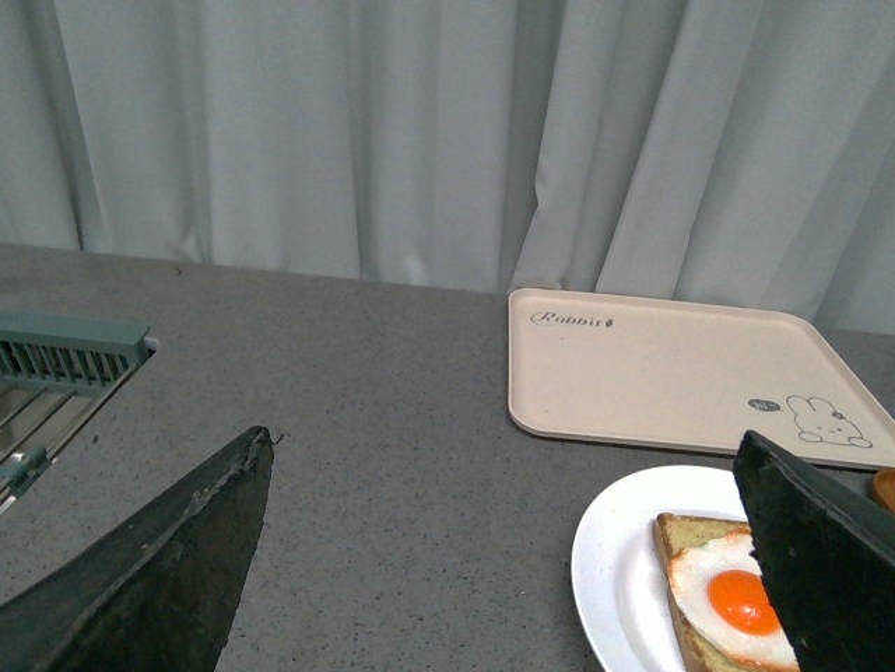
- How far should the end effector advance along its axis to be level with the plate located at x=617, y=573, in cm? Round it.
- Roughly 17 centimetres.
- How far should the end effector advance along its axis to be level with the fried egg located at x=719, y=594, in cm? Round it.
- Roughly 14 centimetres.
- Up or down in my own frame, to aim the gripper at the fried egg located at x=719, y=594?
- Down.
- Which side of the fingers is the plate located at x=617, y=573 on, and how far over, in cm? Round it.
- 11 centimetres right.
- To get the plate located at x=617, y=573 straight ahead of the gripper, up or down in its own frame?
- Down.
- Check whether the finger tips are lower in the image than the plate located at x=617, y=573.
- No.
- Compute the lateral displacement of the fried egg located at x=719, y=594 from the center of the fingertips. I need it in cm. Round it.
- 16 centimetres right.
